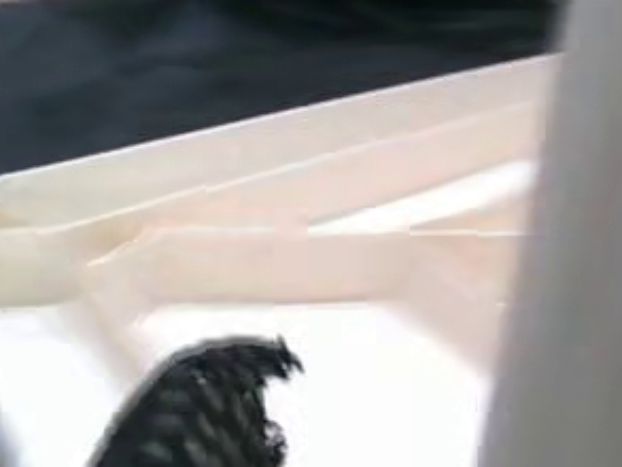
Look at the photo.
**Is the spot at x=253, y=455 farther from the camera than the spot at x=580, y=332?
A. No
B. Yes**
B.

